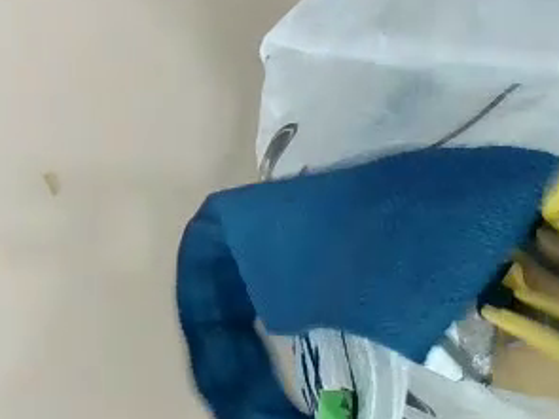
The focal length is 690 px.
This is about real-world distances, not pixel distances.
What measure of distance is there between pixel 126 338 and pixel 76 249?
58mm

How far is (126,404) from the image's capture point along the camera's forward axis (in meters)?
0.383

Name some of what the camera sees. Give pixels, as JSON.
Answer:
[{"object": "navy strap", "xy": [376, 243]}]

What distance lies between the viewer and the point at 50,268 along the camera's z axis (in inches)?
15.02

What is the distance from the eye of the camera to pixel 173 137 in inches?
15.28

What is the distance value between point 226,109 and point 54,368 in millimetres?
180

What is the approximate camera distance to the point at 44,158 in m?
0.382

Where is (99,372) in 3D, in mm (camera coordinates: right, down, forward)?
(-106, 93, 383)

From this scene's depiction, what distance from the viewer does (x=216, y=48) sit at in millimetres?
387

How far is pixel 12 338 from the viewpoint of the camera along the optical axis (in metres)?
0.379

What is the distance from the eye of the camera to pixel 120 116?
1.267ft

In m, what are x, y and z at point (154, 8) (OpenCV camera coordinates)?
(-0.074, -0.116, 0.385)

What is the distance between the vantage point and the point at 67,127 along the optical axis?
0.383 meters

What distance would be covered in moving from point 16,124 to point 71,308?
110 mm
